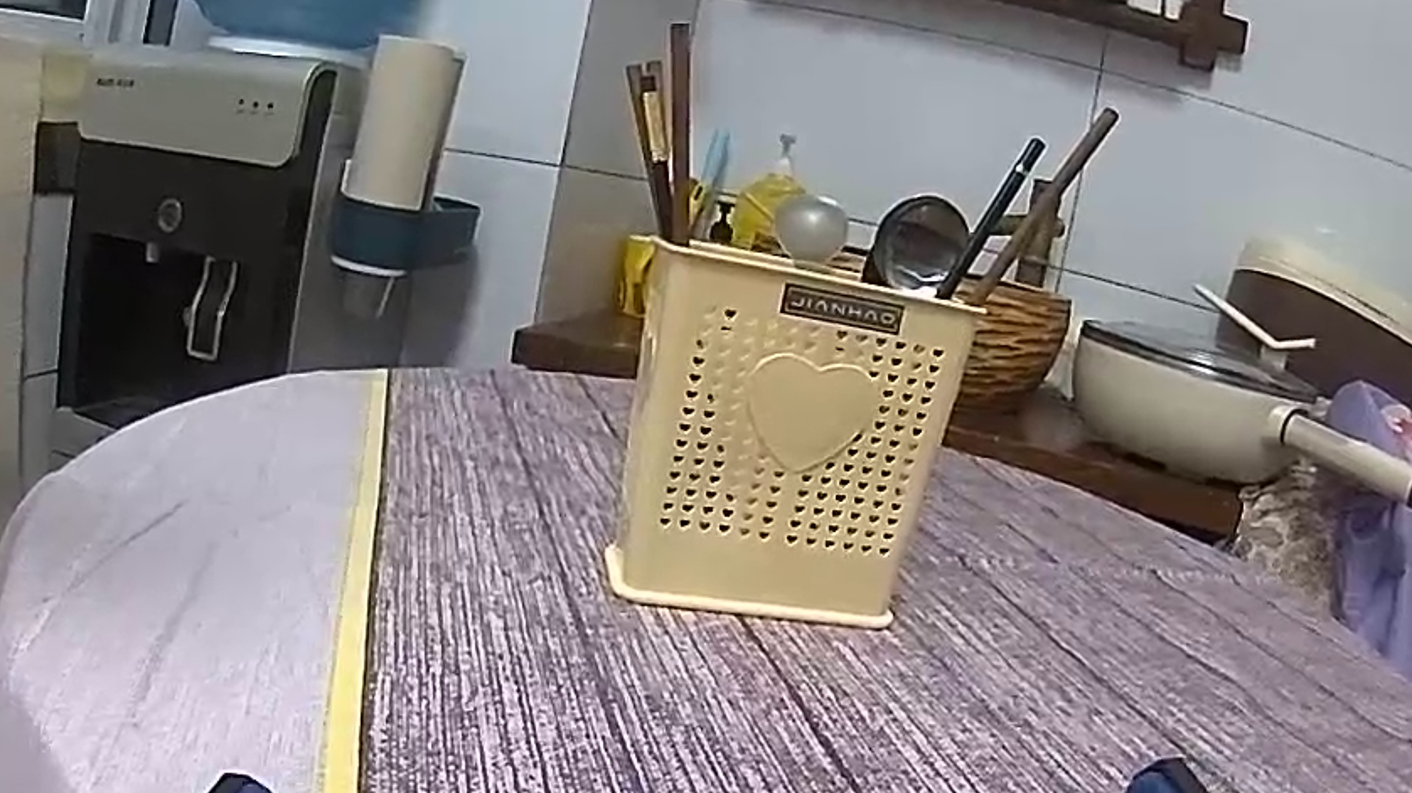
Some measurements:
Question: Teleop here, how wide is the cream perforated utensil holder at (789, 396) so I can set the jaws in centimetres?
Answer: 13.3

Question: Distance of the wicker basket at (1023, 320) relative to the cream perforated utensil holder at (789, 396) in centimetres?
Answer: 69.8

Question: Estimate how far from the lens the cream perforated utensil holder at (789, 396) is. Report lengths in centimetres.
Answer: 42.8

